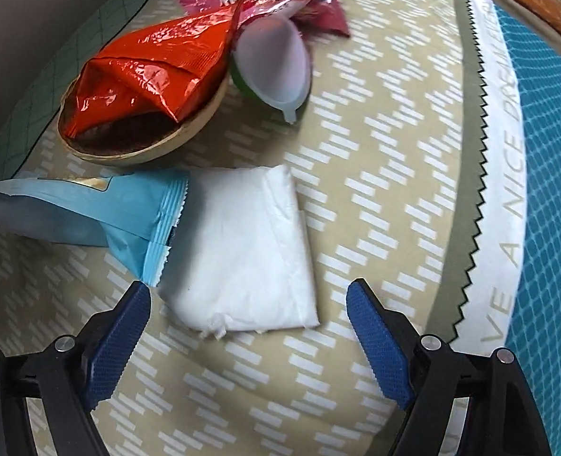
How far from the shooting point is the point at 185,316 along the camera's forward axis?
12.0 cm

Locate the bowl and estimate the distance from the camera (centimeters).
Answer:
(158,149), 10.7 centimeters

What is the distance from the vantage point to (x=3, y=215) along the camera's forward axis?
10.1cm

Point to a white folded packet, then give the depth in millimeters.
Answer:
(252,249), 126 millimeters

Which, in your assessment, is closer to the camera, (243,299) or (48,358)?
(48,358)

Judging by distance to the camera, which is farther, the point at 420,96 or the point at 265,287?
the point at 420,96

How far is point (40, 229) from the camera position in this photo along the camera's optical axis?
0.11 metres

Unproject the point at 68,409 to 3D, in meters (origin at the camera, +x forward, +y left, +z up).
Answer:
(0.043, 0.045, -0.043)

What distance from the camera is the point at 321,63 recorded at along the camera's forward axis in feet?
0.54

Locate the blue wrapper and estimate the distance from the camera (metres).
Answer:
(100, 210), 0.104 metres

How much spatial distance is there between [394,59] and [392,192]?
102mm

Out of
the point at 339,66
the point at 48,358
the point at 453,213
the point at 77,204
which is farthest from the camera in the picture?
the point at 339,66

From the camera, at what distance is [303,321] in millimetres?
119

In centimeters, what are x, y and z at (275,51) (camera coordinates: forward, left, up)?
(14.4, 0.1, 9.9)

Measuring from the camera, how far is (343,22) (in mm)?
165

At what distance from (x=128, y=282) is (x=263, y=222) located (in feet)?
0.24

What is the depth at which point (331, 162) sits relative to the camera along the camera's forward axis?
0.15 metres

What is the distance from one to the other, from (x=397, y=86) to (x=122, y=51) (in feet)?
0.53

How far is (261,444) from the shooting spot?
11.4cm

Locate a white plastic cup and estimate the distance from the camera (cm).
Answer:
[280,59], 14.8 cm

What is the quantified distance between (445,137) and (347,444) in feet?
0.58
